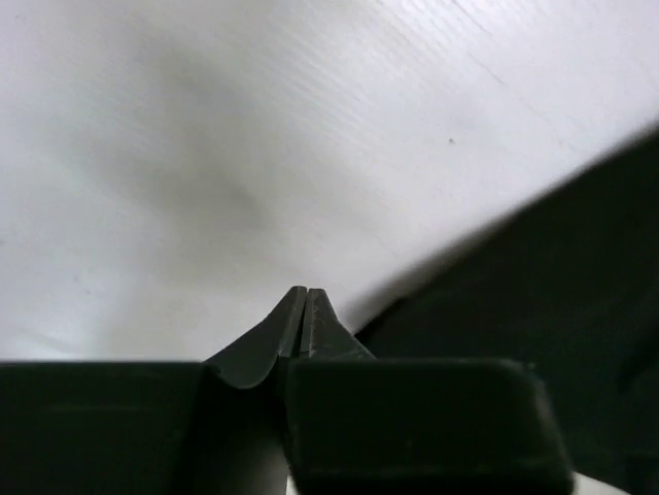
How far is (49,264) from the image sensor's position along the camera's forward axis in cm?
20.5

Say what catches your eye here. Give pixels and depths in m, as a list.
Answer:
- shorts (556, 289): 0.225 m
- worktop (257, 155): 0.173 m

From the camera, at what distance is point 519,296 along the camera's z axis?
0.743 feet

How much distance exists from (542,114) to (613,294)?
0.410ft

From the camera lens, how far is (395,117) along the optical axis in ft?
0.54

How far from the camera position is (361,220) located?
0.20 metres

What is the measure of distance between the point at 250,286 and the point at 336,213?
65mm

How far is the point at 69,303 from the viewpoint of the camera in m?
0.22

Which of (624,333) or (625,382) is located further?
(625,382)

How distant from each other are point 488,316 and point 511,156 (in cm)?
9.7

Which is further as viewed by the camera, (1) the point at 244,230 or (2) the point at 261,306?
(2) the point at 261,306

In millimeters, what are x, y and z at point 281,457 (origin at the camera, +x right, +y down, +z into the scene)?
(-7, 36, 70)

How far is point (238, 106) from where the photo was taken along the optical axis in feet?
0.52

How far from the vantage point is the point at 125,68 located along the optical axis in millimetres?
148

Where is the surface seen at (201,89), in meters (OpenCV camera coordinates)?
(-0.046, -0.062, 0.155)

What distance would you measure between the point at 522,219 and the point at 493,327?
0.231ft

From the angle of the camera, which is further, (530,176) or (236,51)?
(530,176)

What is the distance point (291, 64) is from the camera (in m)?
0.15
